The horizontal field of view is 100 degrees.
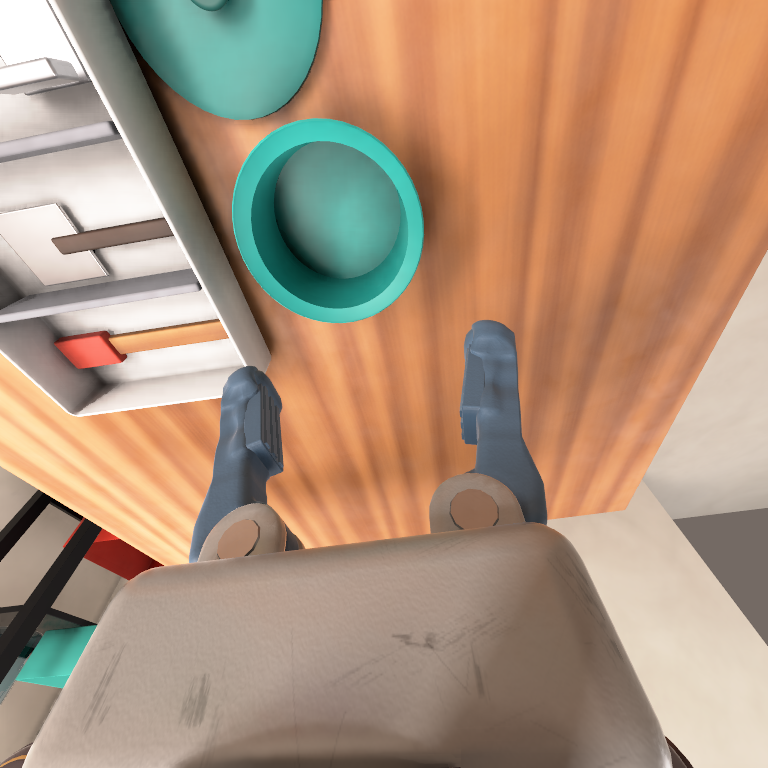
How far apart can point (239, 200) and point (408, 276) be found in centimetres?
10.6

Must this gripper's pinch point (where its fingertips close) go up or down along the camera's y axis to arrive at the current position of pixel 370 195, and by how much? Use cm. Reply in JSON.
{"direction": "up", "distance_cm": 12.7}

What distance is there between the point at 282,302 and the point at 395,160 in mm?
108

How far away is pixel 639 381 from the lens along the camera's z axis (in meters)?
0.351

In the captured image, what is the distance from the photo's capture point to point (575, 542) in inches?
66.37

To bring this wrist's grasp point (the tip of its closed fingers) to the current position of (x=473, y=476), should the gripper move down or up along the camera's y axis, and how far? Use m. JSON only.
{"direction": "down", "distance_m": 0.027}

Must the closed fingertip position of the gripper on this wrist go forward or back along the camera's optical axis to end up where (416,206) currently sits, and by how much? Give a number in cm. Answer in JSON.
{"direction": "forward", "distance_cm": 5.8}

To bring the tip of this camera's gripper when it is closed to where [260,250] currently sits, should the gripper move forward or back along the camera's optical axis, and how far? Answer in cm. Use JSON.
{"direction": "forward", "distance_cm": 7.9}

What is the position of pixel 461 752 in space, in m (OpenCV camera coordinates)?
(0.007, 0.035, 0.030)

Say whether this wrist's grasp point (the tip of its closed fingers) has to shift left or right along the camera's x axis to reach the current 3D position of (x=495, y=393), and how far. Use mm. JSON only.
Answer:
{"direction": "right", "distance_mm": 37}

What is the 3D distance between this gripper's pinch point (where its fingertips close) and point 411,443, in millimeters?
298

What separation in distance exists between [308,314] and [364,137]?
10.7cm

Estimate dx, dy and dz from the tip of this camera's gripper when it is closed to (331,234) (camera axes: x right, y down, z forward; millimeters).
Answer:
(-33, -107, 119)

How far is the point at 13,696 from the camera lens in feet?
4.900

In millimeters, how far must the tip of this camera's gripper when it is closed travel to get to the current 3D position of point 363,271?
162

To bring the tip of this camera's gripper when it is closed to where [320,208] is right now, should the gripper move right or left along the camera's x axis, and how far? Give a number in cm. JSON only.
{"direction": "left", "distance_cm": 3.9}

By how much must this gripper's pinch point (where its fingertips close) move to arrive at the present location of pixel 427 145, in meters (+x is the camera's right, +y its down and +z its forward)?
(0.035, -0.151, 0.088)

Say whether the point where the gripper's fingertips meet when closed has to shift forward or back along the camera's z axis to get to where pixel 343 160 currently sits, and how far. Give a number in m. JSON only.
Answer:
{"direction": "forward", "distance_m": 0.090}

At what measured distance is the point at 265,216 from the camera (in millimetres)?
212

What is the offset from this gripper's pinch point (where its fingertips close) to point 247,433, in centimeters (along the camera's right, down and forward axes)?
(-3.4, 2.2, -2.7)
